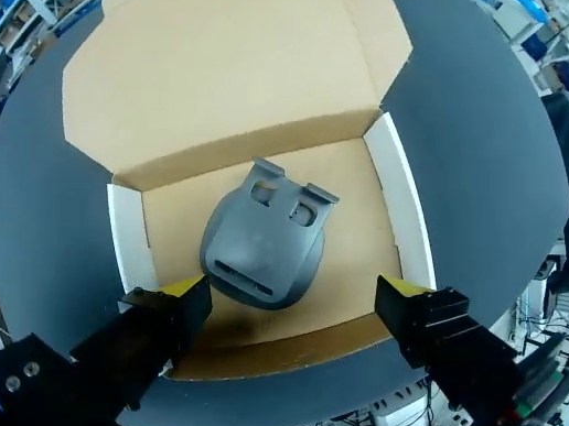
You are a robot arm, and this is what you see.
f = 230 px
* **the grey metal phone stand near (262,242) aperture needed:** 8.5 cm
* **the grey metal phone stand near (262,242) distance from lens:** 14.8 cm
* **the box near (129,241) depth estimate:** 13.3 cm
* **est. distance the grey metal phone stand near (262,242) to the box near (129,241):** 9.7 cm
